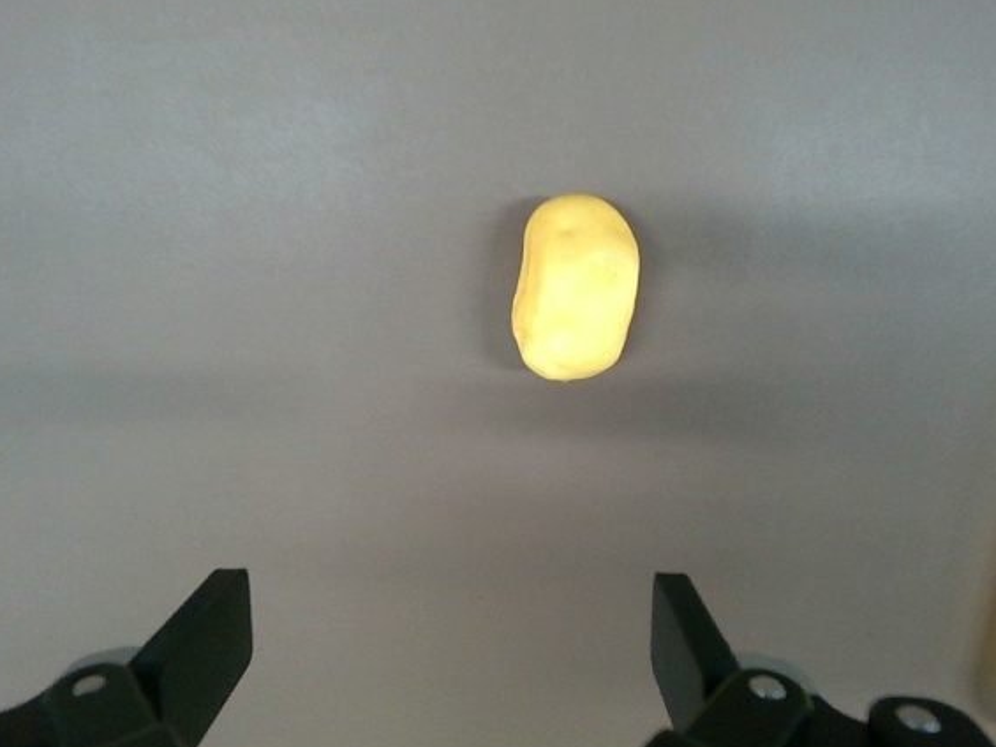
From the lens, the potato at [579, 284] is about 0.312 m away.
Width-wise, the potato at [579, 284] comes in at 0.056 m.
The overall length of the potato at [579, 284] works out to 0.087 m.
